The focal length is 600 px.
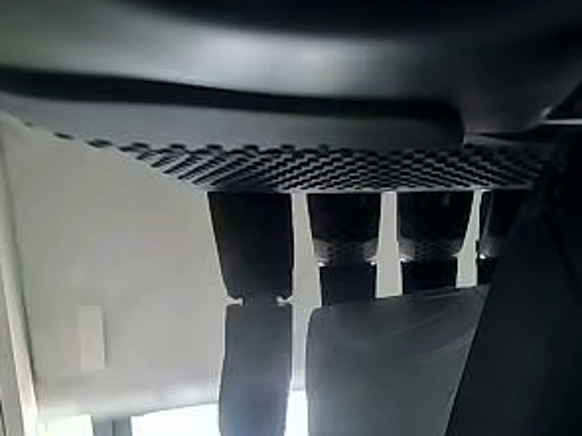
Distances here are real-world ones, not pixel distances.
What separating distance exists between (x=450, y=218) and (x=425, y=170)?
0.07m

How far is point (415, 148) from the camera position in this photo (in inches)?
2.65

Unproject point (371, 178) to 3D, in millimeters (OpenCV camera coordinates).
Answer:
(15, -7, 111)

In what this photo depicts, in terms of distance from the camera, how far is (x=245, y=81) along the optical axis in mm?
60

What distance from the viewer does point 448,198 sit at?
0.522 ft

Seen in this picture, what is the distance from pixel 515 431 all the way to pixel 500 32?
43 millimetres

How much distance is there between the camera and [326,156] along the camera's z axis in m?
0.09

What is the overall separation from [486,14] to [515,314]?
33mm

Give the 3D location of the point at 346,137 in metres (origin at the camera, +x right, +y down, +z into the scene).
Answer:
(0.006, -0.009, 0.067)

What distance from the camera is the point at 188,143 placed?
7.5 cm

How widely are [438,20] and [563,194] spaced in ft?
0.07

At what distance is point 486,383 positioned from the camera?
7.0cm

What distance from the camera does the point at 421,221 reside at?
16.2cm

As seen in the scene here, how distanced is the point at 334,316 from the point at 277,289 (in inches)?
1.17

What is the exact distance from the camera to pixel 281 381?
0.15 meters

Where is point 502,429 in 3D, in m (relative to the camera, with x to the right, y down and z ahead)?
(0.025, 0.025, 0.067)

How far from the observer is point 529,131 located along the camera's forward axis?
6.3 centimetres

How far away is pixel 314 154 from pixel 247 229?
0.07 meters
